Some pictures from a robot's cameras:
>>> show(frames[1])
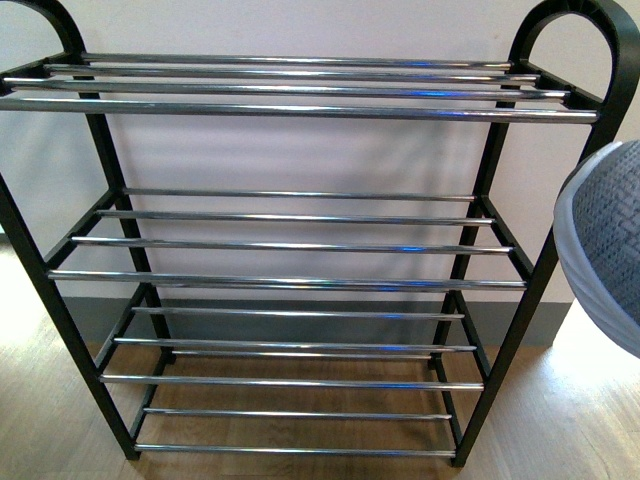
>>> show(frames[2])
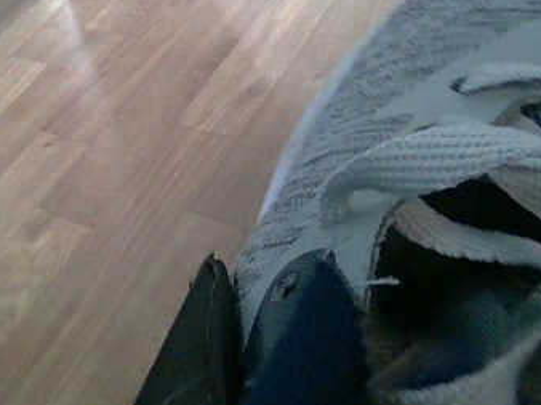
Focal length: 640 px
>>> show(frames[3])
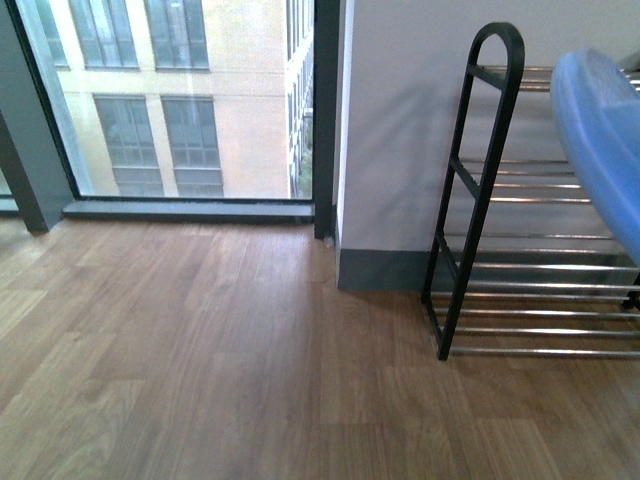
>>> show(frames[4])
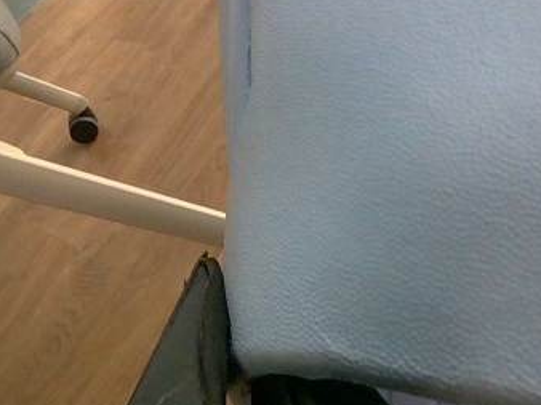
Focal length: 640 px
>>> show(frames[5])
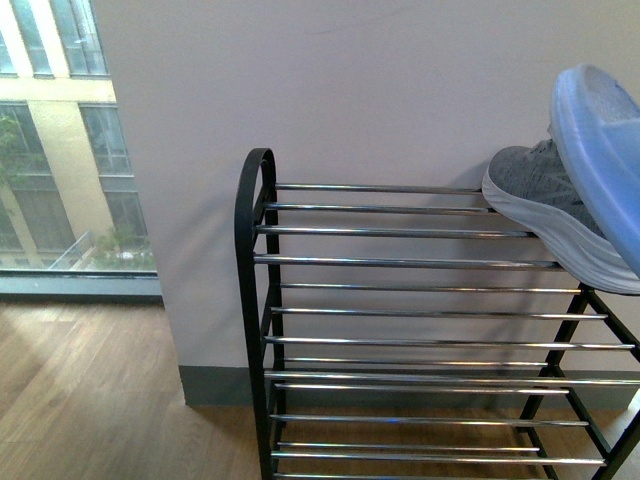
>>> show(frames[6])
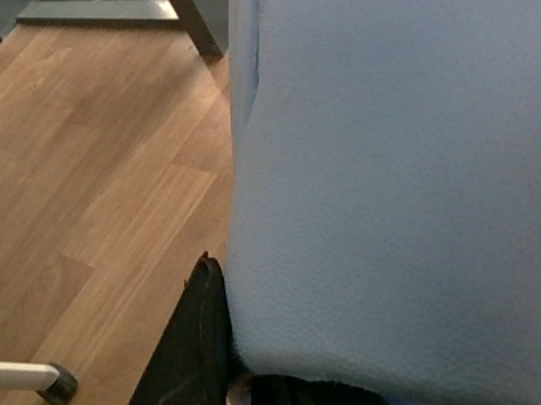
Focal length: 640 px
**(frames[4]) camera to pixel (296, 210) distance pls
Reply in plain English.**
Pixel (296, 210) sits 7.3 centimeters from the camera.

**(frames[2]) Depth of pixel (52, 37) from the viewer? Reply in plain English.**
The camera depth at pixel (52, 37) is 119.6 centimeters.

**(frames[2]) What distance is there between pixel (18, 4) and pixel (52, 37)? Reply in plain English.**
The actual distance between pixel (18, 4) and pixel (52, 37) is close to 22.8 centimeters.

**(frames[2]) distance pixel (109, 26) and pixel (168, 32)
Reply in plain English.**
A straight line from pixel (109, 26) to pixel (168, 32) would be 15.2 centimeters long.

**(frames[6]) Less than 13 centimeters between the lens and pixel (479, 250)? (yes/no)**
yes

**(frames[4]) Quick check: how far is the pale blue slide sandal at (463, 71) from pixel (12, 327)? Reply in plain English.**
The straight-line distance between the pale blue slide sandal at (463, 71) and pixel (12, 327) is 93.2 centimeters.

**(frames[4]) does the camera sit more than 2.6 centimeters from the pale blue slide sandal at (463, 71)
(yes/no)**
yes

